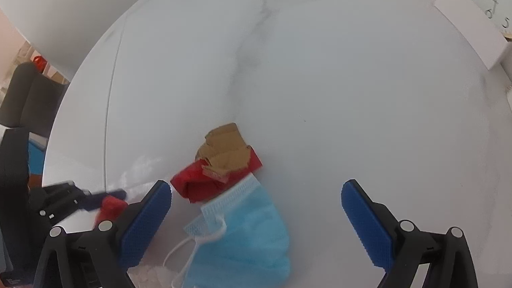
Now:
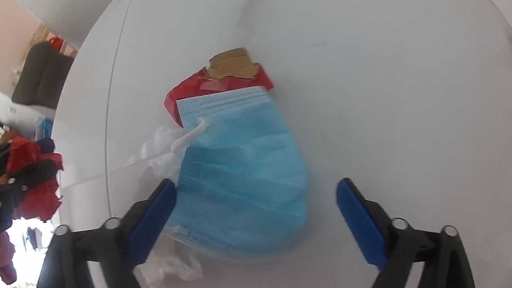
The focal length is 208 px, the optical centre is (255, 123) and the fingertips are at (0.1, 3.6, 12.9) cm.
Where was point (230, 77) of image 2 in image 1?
[230, 170]
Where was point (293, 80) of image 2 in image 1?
[278, 157]
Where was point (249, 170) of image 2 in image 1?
[247, 242]
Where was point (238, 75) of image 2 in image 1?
[235, 164]
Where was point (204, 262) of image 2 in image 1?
out of view
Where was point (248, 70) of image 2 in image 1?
[241, 155]
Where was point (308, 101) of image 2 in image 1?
[290, 175]
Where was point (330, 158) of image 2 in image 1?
[309, 222]
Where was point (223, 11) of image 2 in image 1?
[213, 75]
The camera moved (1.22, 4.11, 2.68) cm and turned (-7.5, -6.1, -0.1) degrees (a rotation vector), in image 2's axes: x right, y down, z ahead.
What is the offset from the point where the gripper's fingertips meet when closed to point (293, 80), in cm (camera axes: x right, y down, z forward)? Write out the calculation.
Match in image 1: (278, 157)
Lens distortion: small
With the camera's turn undone = (278, 157) rotated by (7.5, 6.1, 0.1) degrees = (300, 130)
Parallax in y = 130 − 80 = 50 px
Pixels from centre = 130 − 123 = 7 px
Depth = (focal length × move down − pixels from centre × move ahead) ÷ parallax = (208 × 4.11 − 7 × 2.68) ÷ 50 = (854.88 − 18.76) ÷ 50 = 836.12 ÷ 50 = 16.7 cm
Right of the camera ≈ 3.2 cm
Down from the camera ≈ -3.5 cm
Offset = (right, down, depth) − fingertips = (3.2, -3.5, 16.7) − (0.1, 3.6, 12.9) = (3.1, -7.1, 3.8) cm
If I closed now, would that point be between the fingertips? no
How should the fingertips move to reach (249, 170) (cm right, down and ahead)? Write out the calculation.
Match in image 1: (247, 242)
Lens distortion: too large to triangulate
Estimated depth ≈ 11.7 cm
Right of the camera = (x − centre x) × depth ÷ focal length = (249 − 255) × 11.7 ÷ 208 = -0.3 cm
Down from the camera = (y − centre y) × depth ÷ focal length = (170 − 123) × 11.7 ÷ 208 = 2.6 cm
Offset = (right, down, depth) − fingertips = (-0.3, 2.6, 11.7) − (0.1, 3.6, 12.9) = (-0.4, -1.0, -1.2) cm
If I closed now, would that point be between the fingertips? maybe
